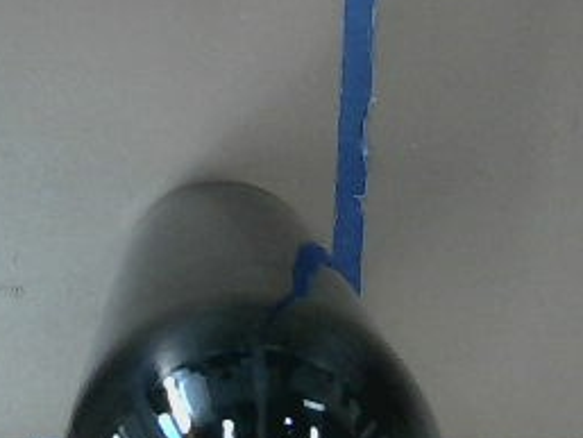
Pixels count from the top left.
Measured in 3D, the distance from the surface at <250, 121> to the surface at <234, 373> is 15 cm.
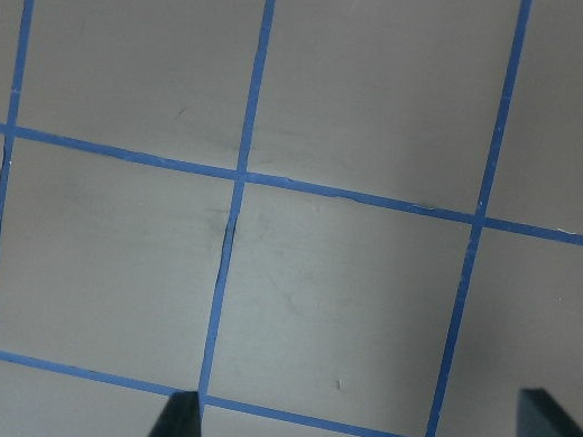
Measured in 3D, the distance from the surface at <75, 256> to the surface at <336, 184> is 28 cm.
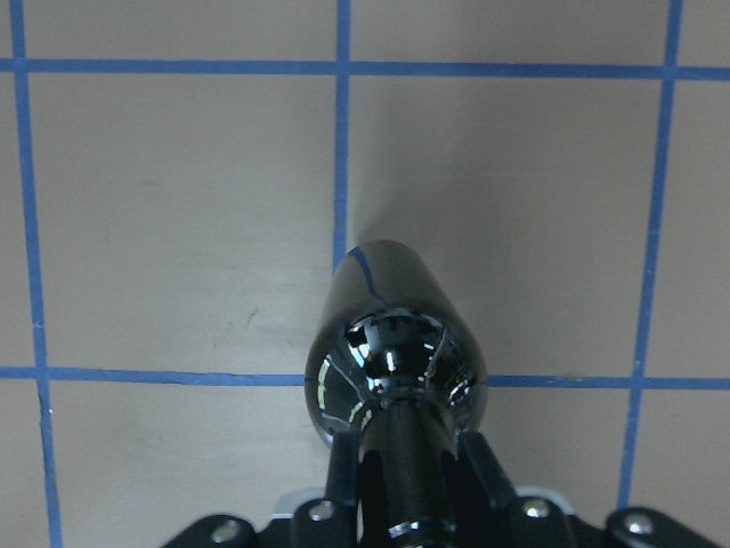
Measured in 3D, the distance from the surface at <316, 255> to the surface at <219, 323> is 10 cm.
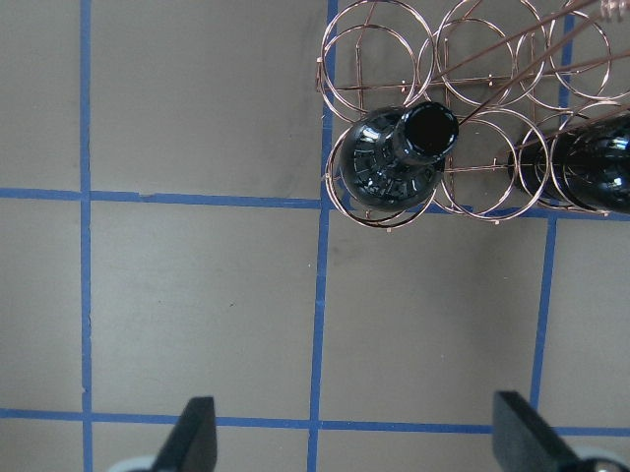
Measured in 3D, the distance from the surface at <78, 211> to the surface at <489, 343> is 45 cm.
